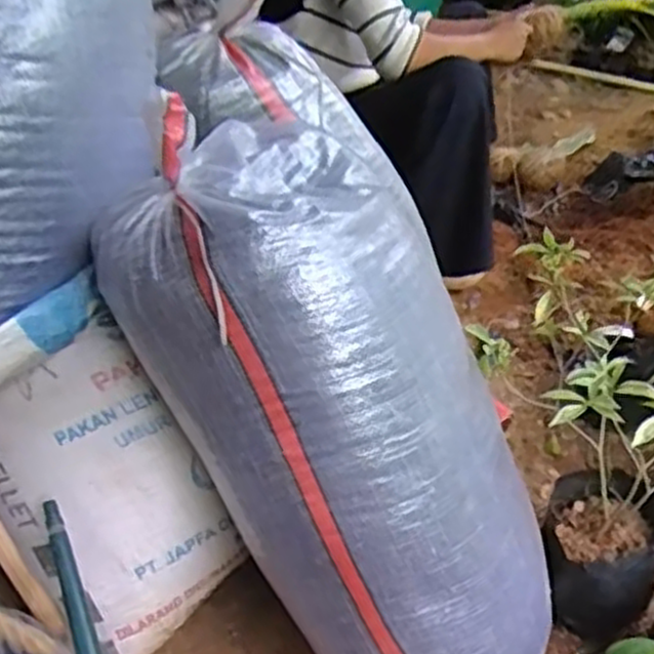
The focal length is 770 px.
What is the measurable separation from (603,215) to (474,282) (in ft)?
1.659

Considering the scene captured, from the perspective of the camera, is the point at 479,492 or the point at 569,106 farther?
the point at 569,106

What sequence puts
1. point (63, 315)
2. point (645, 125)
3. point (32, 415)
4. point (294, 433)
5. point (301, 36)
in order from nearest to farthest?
point (294, 433) < point (63, 315) < point (32, 415) < point (301, 36) < point (645, 125)

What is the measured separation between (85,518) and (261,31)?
63.8 cm

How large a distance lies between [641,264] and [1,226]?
4.168ft

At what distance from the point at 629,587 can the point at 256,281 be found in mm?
589

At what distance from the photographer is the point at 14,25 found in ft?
2.319

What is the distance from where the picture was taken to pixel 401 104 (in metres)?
1.387

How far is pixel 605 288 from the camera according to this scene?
153.6 centimetres

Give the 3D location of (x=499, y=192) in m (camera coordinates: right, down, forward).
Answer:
(0.459, -0.355, 2.094)

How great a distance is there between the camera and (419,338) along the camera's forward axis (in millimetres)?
726

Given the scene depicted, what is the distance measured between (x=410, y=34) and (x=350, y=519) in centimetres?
101.0

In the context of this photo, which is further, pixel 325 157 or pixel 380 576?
pixel 325 157

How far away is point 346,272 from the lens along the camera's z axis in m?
0.678

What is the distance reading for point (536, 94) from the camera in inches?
109.41

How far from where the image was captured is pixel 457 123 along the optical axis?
135.4cm

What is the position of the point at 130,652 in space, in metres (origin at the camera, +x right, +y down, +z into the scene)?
(-0.220, 0.364, 0.842)

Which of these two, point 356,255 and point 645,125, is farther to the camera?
point 645,125

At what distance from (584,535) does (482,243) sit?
0.649m

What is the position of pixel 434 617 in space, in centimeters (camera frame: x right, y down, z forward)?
(9.9, 26.9, 69.7)

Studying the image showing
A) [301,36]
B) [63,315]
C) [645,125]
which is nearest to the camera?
[63,315]

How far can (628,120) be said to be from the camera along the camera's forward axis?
233.6 centimetres

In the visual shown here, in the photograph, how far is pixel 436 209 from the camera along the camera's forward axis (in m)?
1.446
